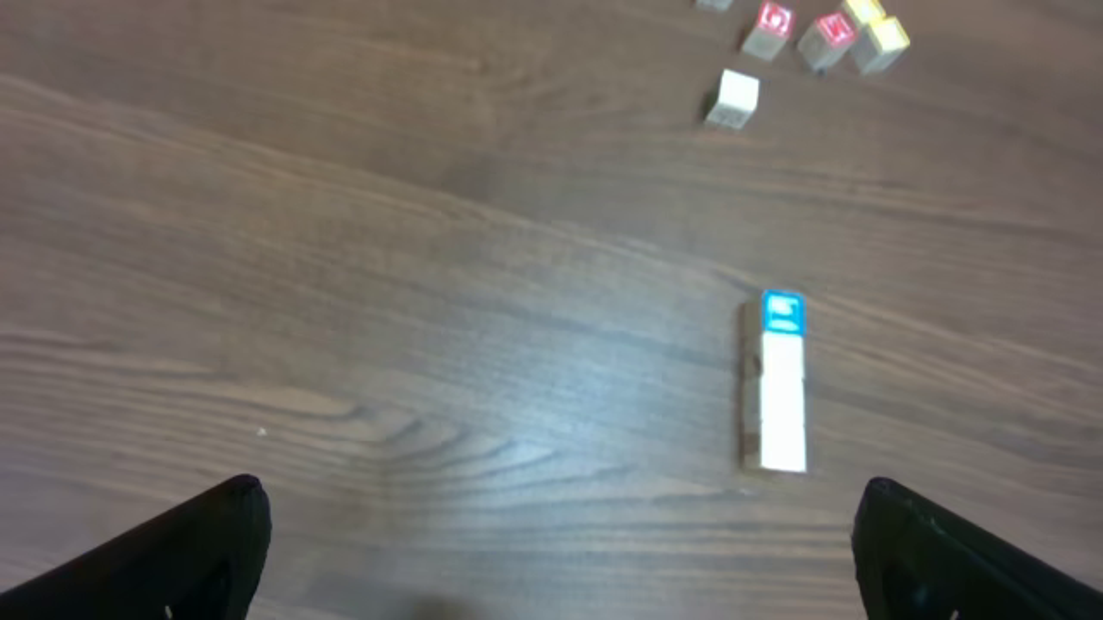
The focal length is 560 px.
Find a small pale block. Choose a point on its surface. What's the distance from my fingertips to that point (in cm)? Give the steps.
Where the fingertips would meet: pixel (548, 509), depth ~ 9.5 cm
Small pale block: pixel (883, 43), depth ~ 47.4 cm
Forward = object depth - fingertip depth = 47.4 - 9.5 = 37.9 cm
Right of the fingertips ~ 28.3 cm
Down from the fingertips ~ -26.2 cm
Total distance = sqrt(forward**2 + right**2 + down**2) = sqrt(37.9**2 + 28.3**2 + (-26.2)**2) = 54.1 cm
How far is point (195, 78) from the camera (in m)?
0.404
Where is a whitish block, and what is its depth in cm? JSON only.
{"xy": [736, 93], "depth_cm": 43.5}
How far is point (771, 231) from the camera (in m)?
0.442
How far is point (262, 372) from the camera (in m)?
0.356
